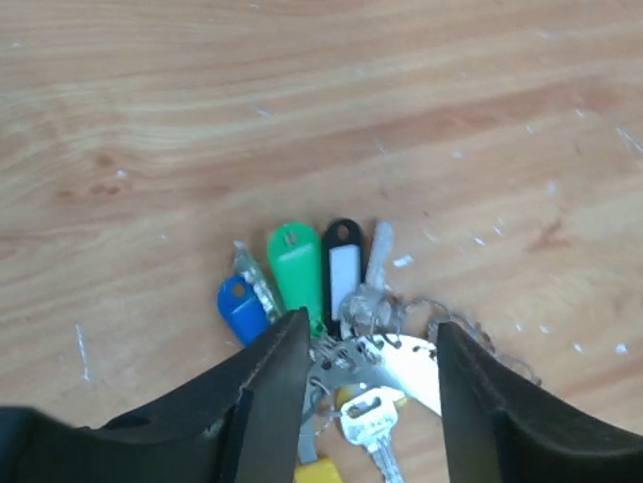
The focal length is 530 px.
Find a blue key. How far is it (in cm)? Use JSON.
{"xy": [239, 306], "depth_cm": 20.7}
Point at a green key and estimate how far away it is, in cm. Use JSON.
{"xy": [293, 246], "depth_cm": 21.0}
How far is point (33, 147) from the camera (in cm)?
19.2
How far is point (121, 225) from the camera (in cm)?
20.1
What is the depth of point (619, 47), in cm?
26.2
